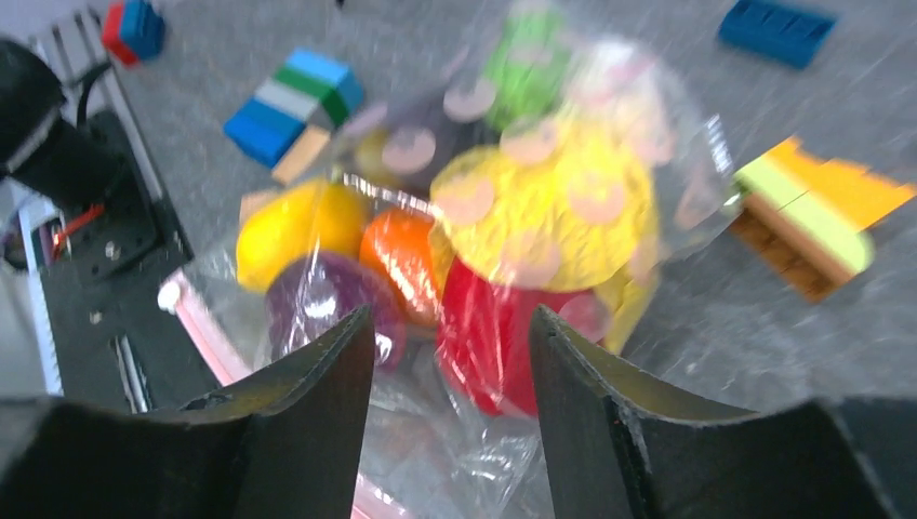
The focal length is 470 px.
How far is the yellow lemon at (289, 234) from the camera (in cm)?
26.9
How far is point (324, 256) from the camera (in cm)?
23.2
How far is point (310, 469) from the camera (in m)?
0.08
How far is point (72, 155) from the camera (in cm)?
36.2
